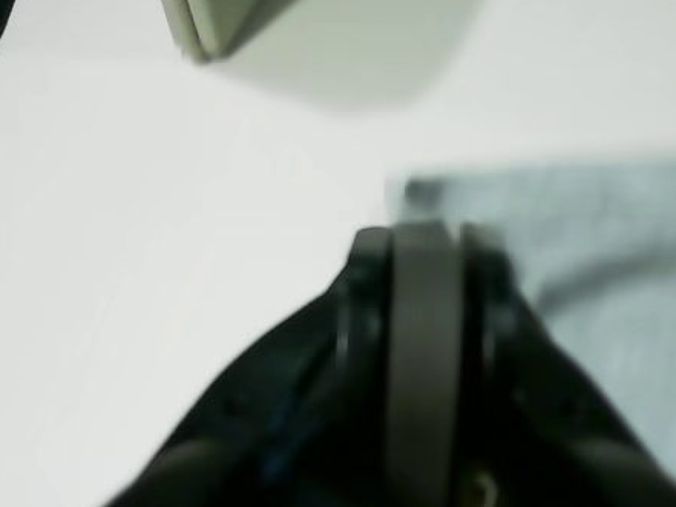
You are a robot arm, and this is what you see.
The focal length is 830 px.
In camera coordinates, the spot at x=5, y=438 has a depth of 37.5cm.
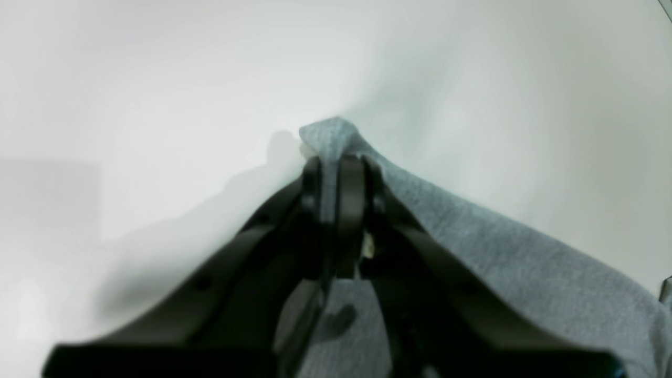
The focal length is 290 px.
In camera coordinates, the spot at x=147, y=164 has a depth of 13.1cm.
